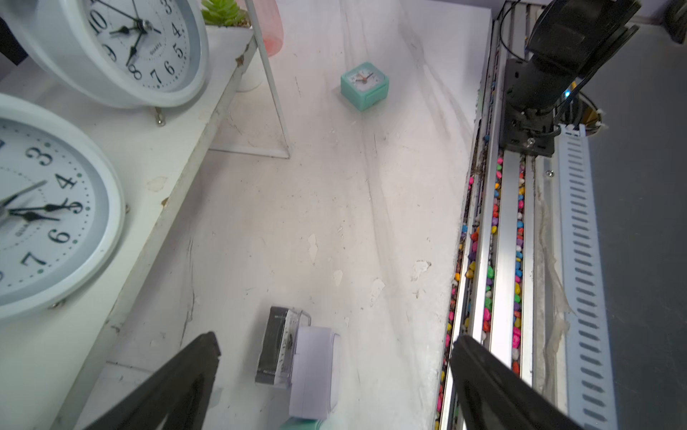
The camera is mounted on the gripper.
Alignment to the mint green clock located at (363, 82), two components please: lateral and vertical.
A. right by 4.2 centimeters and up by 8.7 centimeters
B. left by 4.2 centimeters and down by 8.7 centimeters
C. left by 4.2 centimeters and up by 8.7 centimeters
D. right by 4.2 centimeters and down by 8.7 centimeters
A

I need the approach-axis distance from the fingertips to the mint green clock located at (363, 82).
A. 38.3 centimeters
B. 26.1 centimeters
A

